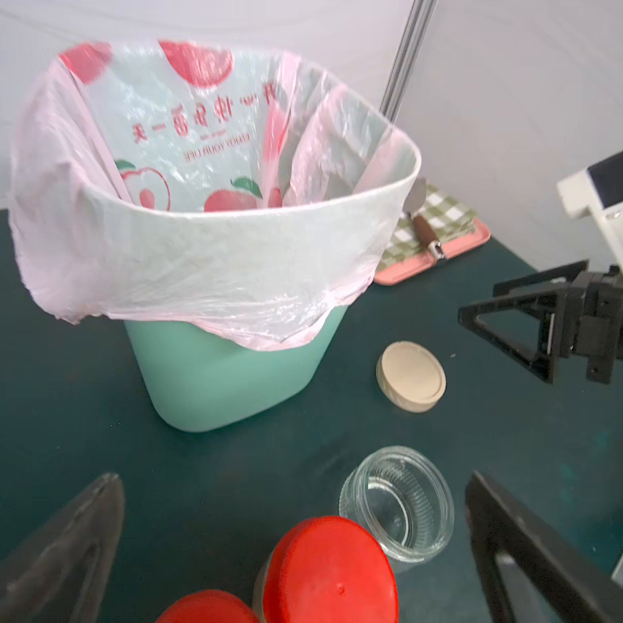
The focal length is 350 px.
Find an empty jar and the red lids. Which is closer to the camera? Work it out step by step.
Empty jar: at (395, 505), depth ≈ 33.5 cm
Red lids: at (330, 566), depth ≈ 18.5 cm
Depths: 18.5 < 33.5
Closer to the camera: red lids
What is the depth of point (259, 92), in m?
0.317
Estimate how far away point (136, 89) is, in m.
0.275
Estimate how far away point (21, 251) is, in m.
0.209
